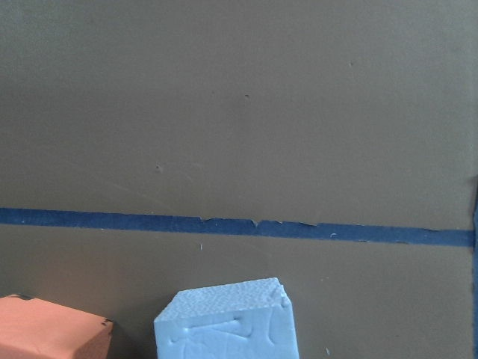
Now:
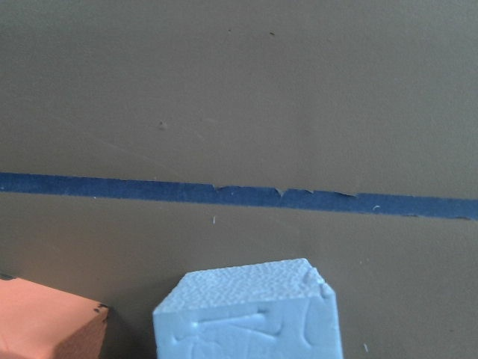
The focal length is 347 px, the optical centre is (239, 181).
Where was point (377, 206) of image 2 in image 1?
[334, 234]
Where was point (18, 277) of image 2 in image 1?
[35, 298]
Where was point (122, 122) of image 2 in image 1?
[125, 166]
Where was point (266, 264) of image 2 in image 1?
[244, 283]
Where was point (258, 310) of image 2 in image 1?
[233, 318]
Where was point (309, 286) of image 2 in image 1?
[274, 298]
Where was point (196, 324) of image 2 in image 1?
[186, 330]
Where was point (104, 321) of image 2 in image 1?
[110, 334]
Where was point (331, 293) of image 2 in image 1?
[289, 303]
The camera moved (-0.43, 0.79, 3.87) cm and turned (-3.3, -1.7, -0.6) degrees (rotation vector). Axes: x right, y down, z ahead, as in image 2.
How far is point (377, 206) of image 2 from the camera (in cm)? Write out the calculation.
In image 1: (334, 234)
Lens distortion: small
With the camera's turn undone = (334, 234) rotated by (3.3, 1.7, 0.6) degrees = (344, 215)
Shift in x = 344 - 377 = -33 px
Pixels from centre = 344 - 239 = 105 px
Depth = (focal length · move right - pixels from centre · move ahead) / shift = (347 · (-0.43) - 105 · 3.87) / (-33) = (-149.21 - 406.35) / (-33) = -555.56 / (-33) = 16.8 cm
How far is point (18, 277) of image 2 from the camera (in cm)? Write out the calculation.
In image 1: (35, 298)
Lens distortion: small
With the camera's turn undone = (35, 298) rotated by (3.3, 1.7, 0.6) degrees = (51, 272)
Shift in x = 51 - 18 = 33 px
Pixels from centre = 51 - 239 = -188 px
Depth = (focal length · move right - pixels from centre · move ahead) / shift = (347 · (-0.43) - (-188) · 3.87) / 33 = (-149.21 - (-727.56)) / 33 = 578.35 / 33 = 17.5 cm
